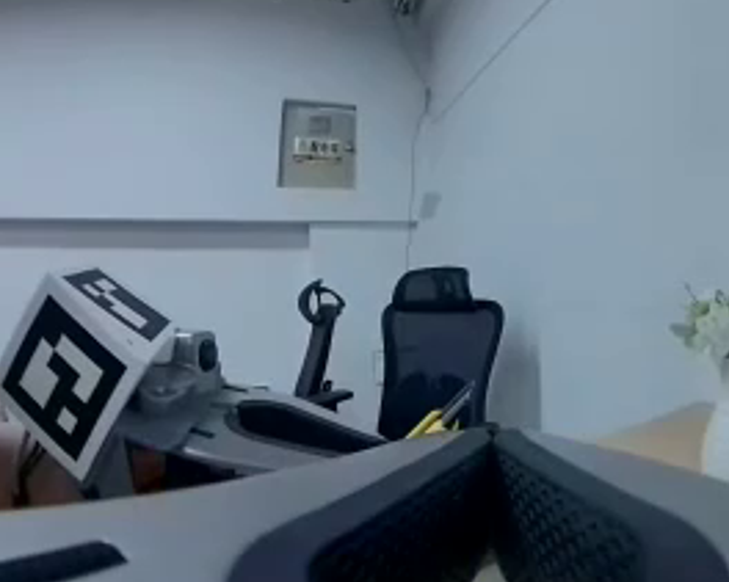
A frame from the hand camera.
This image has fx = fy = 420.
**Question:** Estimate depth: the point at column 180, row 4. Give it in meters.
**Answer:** 2.35

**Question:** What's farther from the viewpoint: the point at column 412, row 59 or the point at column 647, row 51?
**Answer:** point at column 412, row 59

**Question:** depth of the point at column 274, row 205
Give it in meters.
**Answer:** 2.52

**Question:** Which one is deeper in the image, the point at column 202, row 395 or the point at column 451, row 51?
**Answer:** point at column 451, row 51

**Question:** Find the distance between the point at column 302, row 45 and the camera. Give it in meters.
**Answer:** 2.50

